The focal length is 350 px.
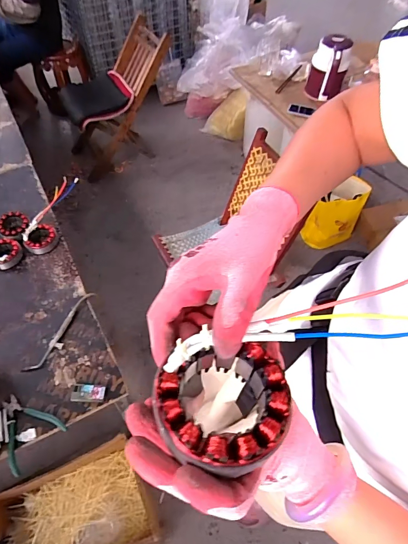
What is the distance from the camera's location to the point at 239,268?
9.51 inches

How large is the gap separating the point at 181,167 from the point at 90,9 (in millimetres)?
944

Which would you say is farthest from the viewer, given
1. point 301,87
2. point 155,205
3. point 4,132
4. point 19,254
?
point 155,205

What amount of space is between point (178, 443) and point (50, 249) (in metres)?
0.852

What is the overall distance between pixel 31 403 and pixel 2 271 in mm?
385

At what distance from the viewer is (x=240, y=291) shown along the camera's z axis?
22.8 cm

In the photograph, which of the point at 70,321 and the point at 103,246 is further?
the point at 103,246

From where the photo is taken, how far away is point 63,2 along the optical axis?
77.53 inches

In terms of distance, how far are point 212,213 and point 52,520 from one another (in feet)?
4.576

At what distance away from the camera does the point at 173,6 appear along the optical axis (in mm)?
1977

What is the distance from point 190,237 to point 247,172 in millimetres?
290

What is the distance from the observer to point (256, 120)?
6.148ft

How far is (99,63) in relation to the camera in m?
2.039

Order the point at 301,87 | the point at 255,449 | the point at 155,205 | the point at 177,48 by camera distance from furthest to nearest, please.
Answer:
the point at 177,48 > the point at 155,205 > the point at 301,87 > the point at 255,449

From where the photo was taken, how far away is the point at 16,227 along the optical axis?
96.5 centimetres

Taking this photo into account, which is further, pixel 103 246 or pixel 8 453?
pixel 103 246

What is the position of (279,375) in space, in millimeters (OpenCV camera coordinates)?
(50, 69, 233)

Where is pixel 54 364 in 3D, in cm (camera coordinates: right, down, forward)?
(-33.0, 20.5, 75.1)

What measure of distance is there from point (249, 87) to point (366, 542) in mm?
1696

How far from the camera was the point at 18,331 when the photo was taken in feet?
2.596

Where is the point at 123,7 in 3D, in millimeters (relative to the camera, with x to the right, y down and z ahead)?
(-442, -1447, 1855)

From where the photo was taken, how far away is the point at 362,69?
1.652 meters

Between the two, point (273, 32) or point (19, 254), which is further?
point (273, 32)
